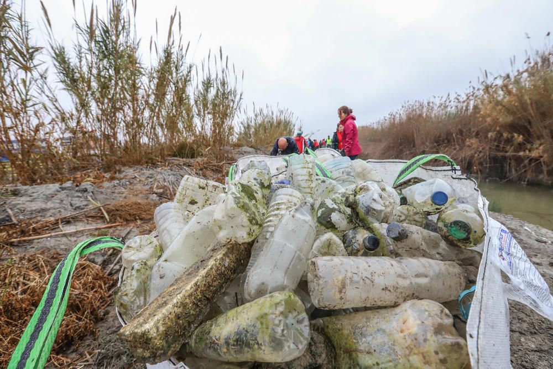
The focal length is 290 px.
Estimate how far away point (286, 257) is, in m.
0.619
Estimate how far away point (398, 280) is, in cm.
57.0
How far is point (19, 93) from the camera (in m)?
1.579
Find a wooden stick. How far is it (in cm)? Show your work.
Location: (65, 233)
Edge pixels: (6, 242), (123, 224)
Apparent span = sqrt((123 - 6)**2 + (242 - 224)**2) = 118 px
Real span ~ 46.7 cm
Depth = focal length * real span / apparent span = 290 * 46.7 / 118 = 114.8 cm
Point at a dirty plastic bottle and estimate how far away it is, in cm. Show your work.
Location: (381, 280)
Edge pixels: (308, 282), (464, 279)
Apparent span = sqrt((464 - 308)**2 + (282 - 279)**2) = 156 px
Real span ~ 29.9 cm
Depth = focal length * real span / apparent span = 290 * 29.9 / 156 = 55.6 cm
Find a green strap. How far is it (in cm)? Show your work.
Location: (420, 162)
Edge pixels: (394, 181), (447, 155)
Apparent span = sqrt((447 - 394)**2 + (181 - 155)**2) = 59 px
Real span ~ 18.6 cm
Depth = focal length * real span / apparent span = 290 * 18.6 / 59 = 91.4 cm
